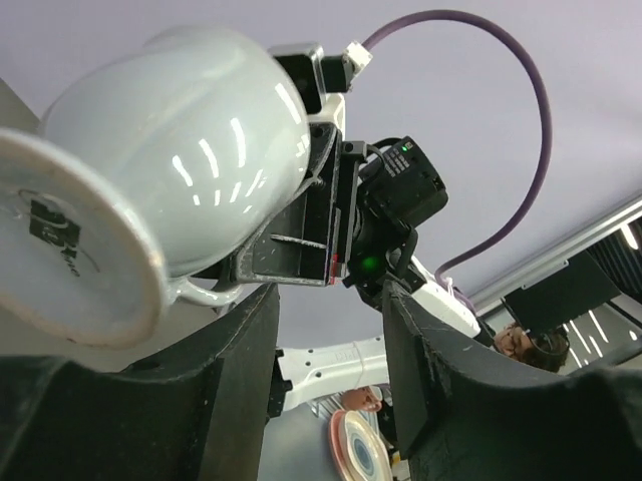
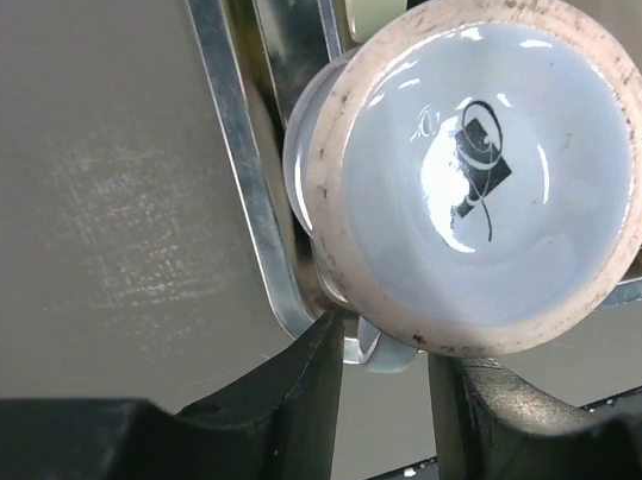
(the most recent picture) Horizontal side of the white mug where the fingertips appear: left
